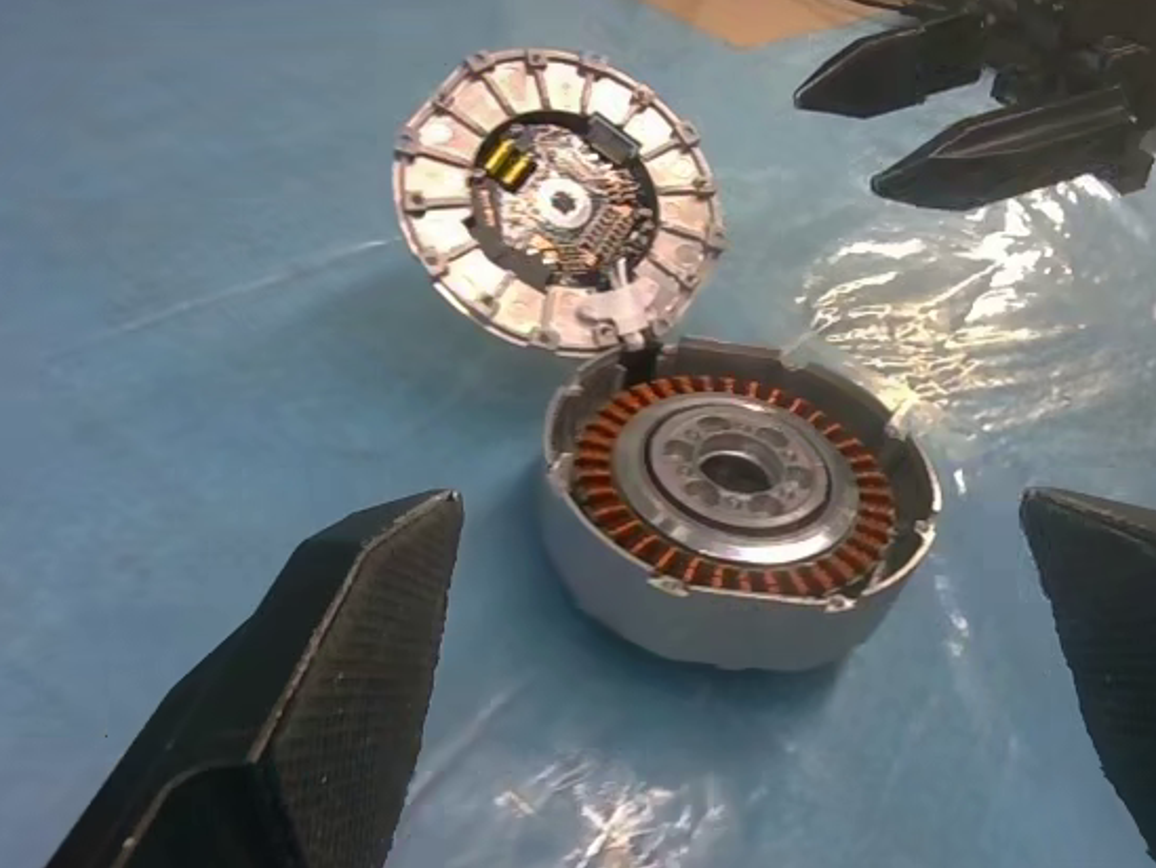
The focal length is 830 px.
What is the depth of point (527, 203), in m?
0.228
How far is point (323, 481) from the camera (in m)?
0.212
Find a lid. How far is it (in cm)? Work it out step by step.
Location: (554, 192)
Endpoints: (419, 109), (695, 294)
Span in the image = √((695 − 419)² + (294 − 109)²) = 332 px
True span ≈ 8.9 cm
Distance from the camera = focal length × true span ÷ span in the image = 830 × 8.9 ÷ 332 = 22.2 cm
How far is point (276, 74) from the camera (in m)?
0.353
